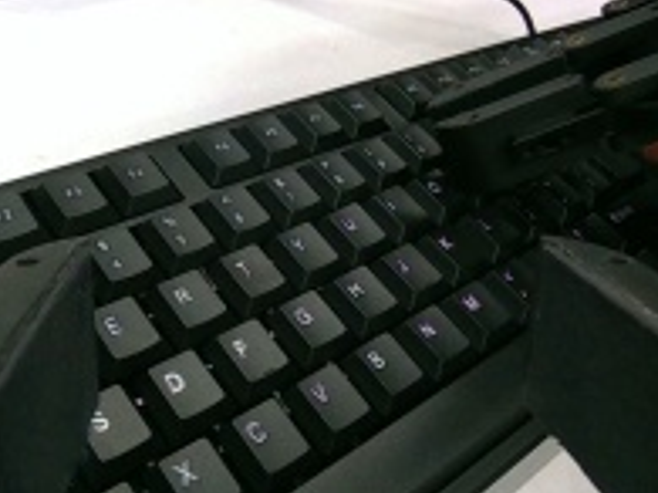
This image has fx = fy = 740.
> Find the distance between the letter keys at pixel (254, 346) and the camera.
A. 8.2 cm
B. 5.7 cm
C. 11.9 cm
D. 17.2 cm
D.
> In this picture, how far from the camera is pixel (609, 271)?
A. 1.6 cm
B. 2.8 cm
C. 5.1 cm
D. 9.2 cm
D.
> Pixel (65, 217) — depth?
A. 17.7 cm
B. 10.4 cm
A.
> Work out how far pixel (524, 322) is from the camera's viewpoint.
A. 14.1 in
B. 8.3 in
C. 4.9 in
B.
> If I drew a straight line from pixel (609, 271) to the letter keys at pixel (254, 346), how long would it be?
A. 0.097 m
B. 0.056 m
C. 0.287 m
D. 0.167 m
A.
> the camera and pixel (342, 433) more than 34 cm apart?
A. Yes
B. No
B.
